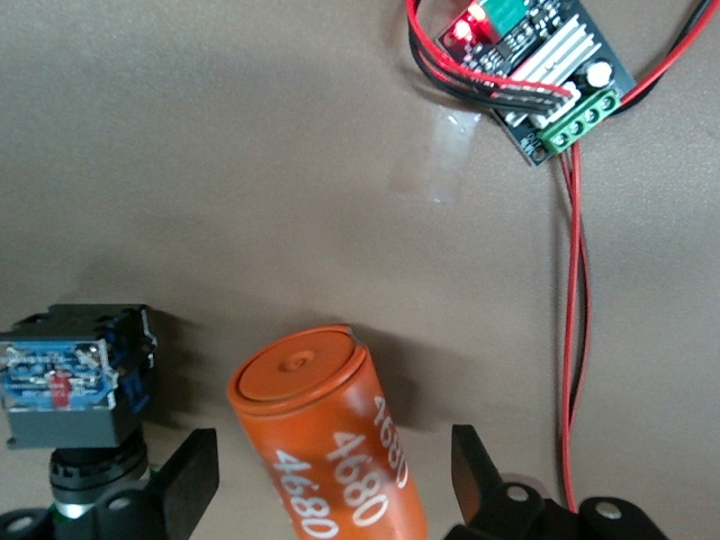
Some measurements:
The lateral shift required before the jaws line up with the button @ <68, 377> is 3.1 in to the left.
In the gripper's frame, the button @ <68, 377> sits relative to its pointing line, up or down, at 1.3 in up.
